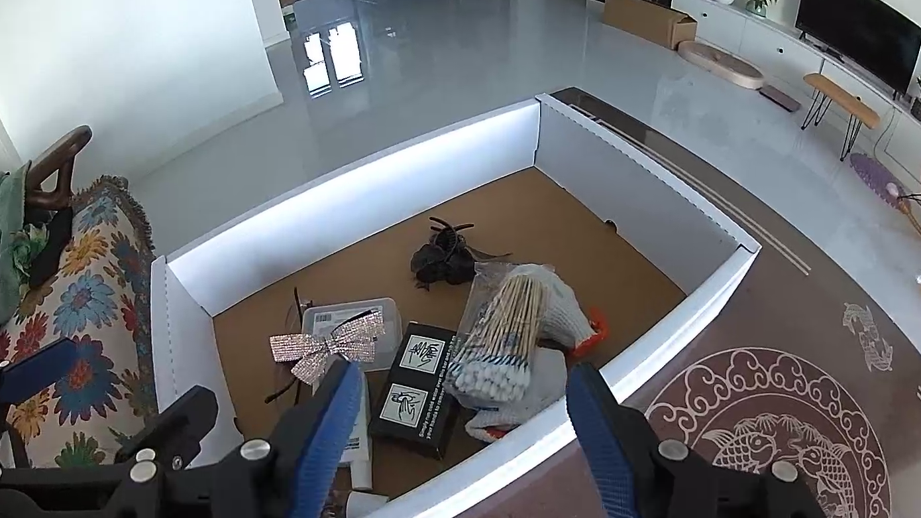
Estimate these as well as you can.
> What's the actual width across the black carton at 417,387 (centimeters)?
5.0 centimeters
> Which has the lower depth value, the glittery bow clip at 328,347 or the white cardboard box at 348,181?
the glittery bow clip
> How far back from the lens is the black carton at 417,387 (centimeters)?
29.0 centimeters
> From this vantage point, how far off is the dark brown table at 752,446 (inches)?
10.2 inches
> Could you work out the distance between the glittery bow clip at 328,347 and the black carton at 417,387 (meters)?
0.072 meters
